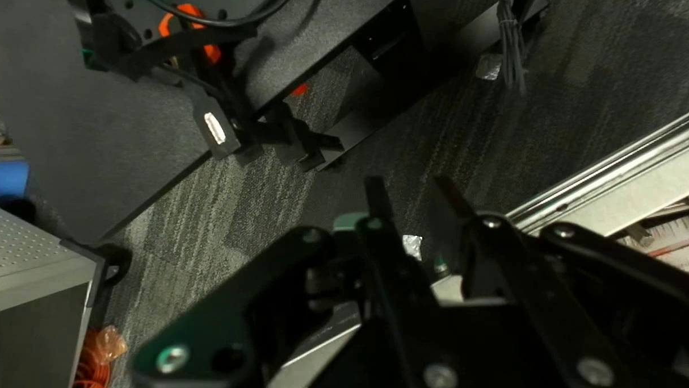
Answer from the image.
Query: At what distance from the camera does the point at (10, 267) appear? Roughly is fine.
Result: 114 centimeters.
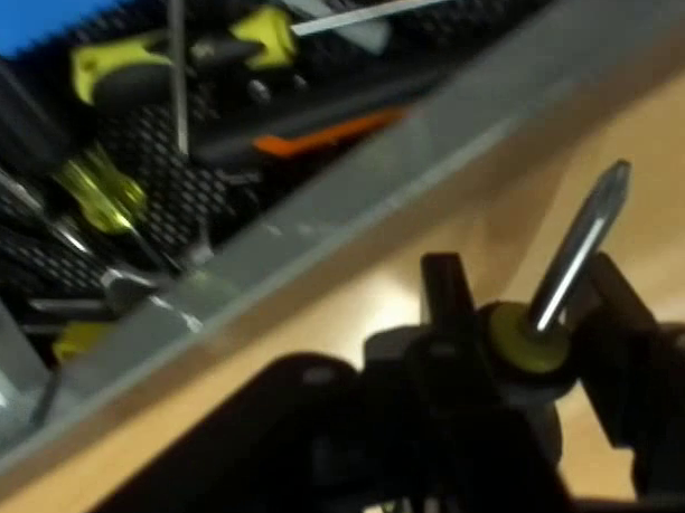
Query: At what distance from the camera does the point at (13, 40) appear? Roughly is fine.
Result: 28 centimeters.
